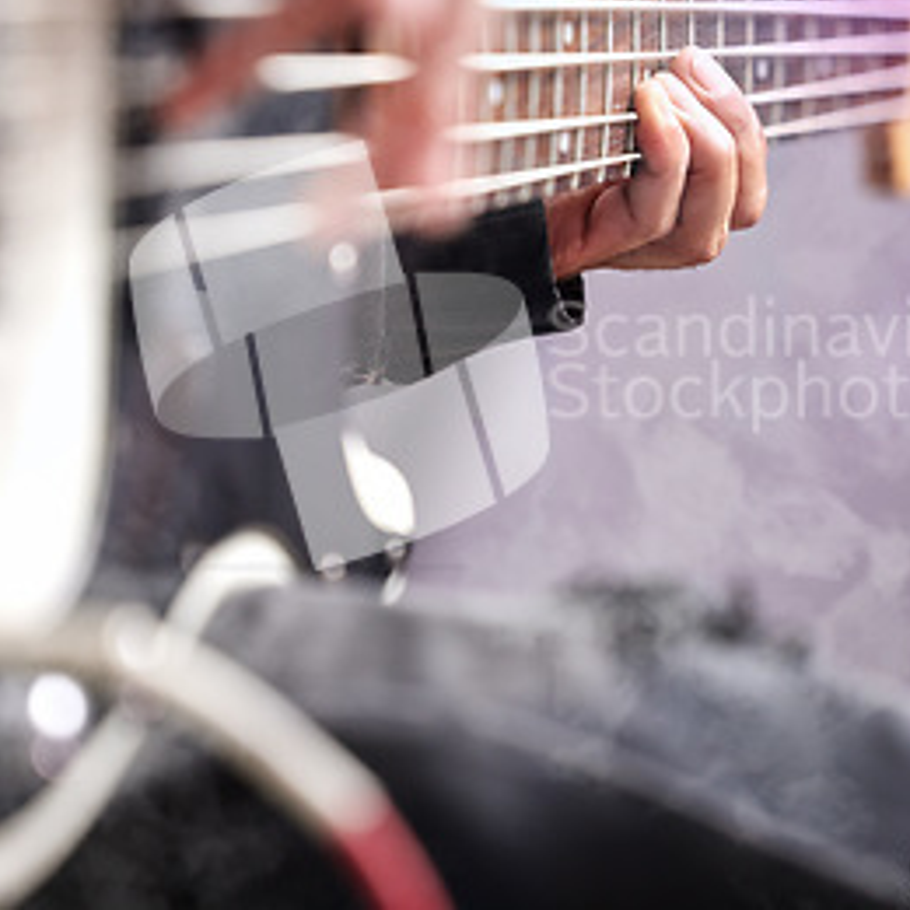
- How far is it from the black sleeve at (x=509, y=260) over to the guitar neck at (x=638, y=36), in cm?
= 16
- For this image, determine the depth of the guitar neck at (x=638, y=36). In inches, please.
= 71
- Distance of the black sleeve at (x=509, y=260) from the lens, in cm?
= 179
